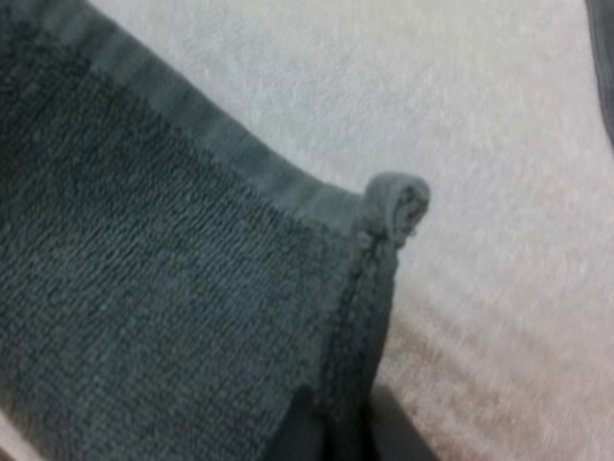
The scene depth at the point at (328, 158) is 395 mm.
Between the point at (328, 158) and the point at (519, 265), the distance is 142 mm.
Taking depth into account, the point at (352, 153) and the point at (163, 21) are 169 mm apart.
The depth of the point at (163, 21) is 424 mm.
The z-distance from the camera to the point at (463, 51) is 421 mm.
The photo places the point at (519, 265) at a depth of 377 mm.
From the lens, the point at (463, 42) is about 424 mm away.
